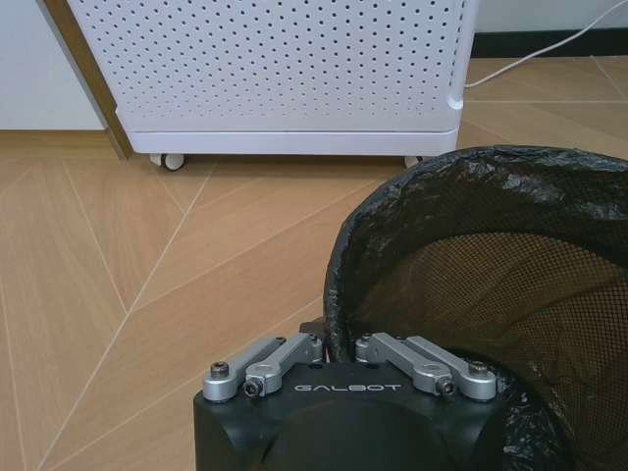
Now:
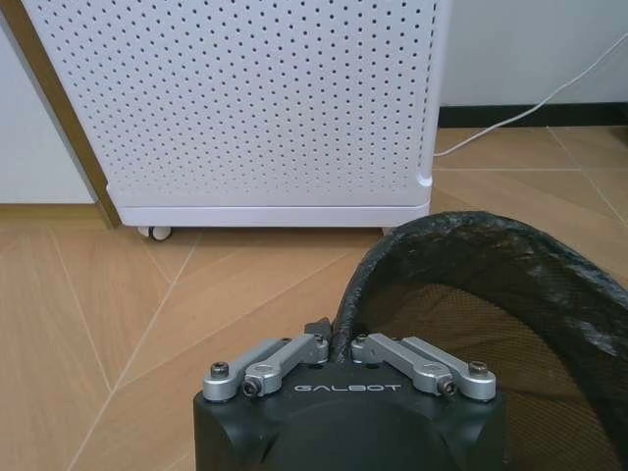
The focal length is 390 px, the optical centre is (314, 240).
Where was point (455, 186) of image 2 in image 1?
[485, 119]
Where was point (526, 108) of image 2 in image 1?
[570, 33]
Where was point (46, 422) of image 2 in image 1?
[65, 339]
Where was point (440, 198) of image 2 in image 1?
[468, 130]
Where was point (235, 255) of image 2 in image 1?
[250, 186]
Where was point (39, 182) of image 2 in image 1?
[47, 106]
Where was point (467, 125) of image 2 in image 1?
[501, 55]
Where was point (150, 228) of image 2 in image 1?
[162, 156]
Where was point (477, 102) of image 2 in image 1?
[514, 28]
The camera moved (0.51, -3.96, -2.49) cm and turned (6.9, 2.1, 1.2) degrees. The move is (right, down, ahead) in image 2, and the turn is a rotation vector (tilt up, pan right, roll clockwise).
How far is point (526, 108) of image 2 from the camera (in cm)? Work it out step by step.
In image 1: (570, 33)
Lens distortion: small
Corrected for the turn = (570, 33) rotated by (-6.9, -2.1, -1.2) degrees = (534, 89)
Parallax in y = 89 - 108 = -19 px
Pixels from centre = 89 - 240 = -151 px
Depth = (focal length × move down - pixels from centre × move ahead) / parallax = (390 × (-3.96) - (-151) × (-2.49)) / (-19) = (-1544.4 - 375.99) / (-19) = -1920.39 / (-19) = 101.1 cm
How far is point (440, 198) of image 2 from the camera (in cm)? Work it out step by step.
In image 1: (468, 130)
Lens distortion: small
Corrected for the turn = (468, 130) rotated by (-6.9, -2.1, -1.2) degrees = (446, 177)
Parallax in y = 177 - 198 = -21 px
Pixels from centre = 177 - 240 = -63 px
Depth = (focal length × move down - pixels from centre × move ahead) / parallax = (390 × (-3.96) - (-63) × (-2.49)) / (-21) = (-1544.4 - 156.87) / (-21) = -1701.27 / (-21) = 81.0 cm
